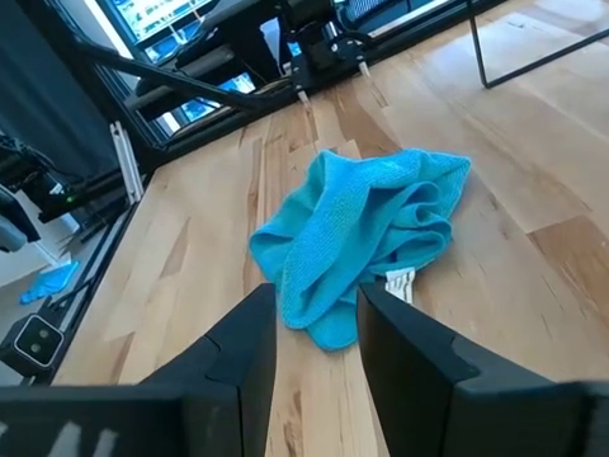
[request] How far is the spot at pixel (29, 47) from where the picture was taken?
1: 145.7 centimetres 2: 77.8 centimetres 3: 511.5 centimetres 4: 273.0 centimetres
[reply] 4: 273.0 centimetres
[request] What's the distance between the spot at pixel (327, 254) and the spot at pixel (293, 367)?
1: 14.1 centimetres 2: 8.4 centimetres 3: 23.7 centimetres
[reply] 2: 8.4 centimetres
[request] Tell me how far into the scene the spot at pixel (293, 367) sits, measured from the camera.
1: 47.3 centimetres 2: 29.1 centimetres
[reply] 2: 29.1 centimetres
